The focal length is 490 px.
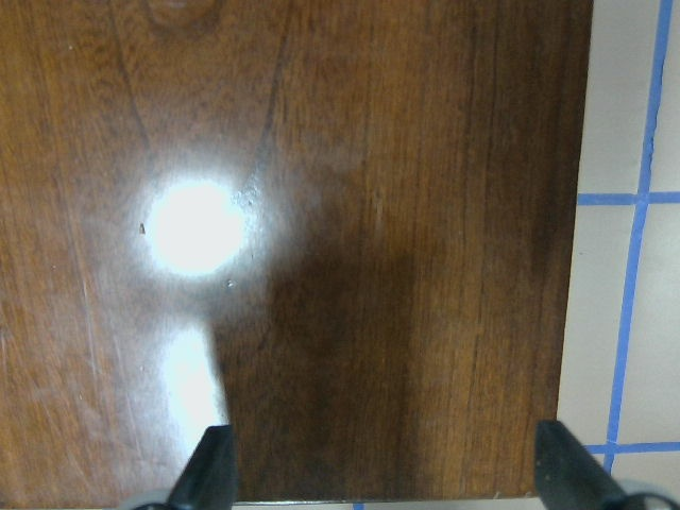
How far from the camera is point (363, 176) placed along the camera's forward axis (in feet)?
0.632

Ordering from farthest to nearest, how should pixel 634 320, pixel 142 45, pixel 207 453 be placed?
pixel 634 320, pixel 142 45, pixel 207 453

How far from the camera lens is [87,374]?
0.208 meters

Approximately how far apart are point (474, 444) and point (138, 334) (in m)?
0.154

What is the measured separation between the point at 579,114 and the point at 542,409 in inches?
4.95

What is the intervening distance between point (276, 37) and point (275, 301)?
0.101 meters

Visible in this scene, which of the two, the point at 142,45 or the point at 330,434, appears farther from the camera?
the point at 330,434

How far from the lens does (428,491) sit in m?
0.226

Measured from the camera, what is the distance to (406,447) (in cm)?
22.0

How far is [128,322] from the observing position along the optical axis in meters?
0.204

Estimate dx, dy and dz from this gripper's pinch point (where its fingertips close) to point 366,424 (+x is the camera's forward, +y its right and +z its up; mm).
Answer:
(57, -2, -16)

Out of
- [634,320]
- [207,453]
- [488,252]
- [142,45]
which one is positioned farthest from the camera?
[634,320]

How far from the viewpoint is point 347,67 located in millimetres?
183

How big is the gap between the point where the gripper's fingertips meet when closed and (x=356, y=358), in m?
0.052

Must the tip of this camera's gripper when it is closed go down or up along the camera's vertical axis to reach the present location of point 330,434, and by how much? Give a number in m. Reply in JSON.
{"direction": "down", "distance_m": 0.021}

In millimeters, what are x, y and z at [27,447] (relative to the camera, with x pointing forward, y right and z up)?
(215, -138, -84)

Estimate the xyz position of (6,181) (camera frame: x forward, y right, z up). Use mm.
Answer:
(189, -129, 29)

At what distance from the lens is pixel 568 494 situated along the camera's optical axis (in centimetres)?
12.3

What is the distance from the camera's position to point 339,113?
18.7 cm

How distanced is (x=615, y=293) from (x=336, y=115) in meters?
0.359

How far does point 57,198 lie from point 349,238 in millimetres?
114

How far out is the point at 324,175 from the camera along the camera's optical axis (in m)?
0.192

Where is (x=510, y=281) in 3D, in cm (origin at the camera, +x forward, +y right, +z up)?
(20.4, 6.9, -1.0)

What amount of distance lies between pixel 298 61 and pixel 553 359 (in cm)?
16.1

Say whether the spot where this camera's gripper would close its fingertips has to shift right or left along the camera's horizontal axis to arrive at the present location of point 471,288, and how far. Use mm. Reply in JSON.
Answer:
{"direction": "right", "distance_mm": 41}

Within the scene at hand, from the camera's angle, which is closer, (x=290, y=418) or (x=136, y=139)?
(x=136, y=139)

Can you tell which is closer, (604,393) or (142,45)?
(142,45)
